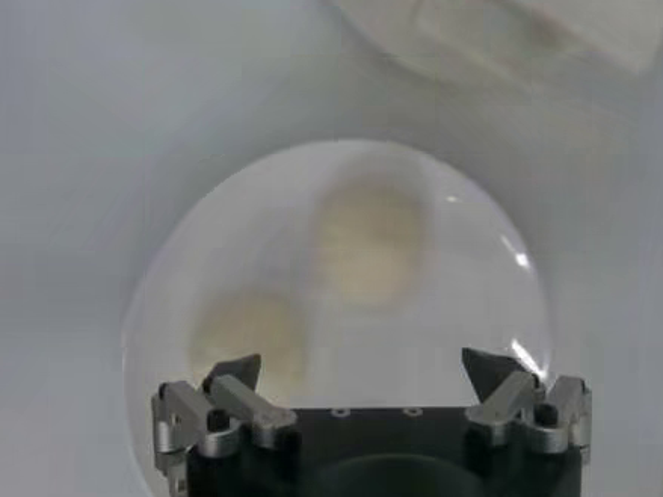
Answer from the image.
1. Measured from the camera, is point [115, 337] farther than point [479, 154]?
Nope.
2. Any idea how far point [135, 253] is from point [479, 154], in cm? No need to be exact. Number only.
27
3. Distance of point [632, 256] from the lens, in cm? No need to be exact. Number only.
43
